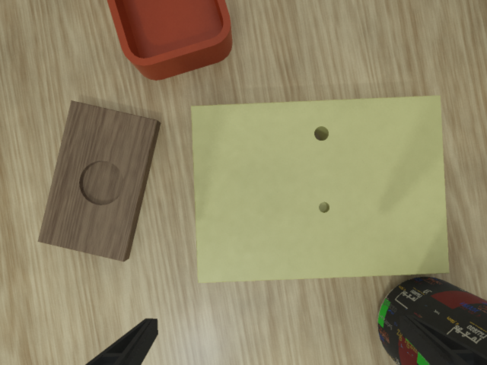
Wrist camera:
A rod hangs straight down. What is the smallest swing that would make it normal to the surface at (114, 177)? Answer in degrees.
0 deg
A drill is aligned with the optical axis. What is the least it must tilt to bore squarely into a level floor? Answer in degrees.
1 deg
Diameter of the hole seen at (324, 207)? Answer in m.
0.007 m
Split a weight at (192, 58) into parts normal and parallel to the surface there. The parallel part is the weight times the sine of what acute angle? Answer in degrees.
90 deg
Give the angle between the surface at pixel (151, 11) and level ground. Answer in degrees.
0 deg
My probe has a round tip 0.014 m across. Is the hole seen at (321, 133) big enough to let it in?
No
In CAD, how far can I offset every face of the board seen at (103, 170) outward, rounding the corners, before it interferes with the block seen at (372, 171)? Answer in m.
0.026 m
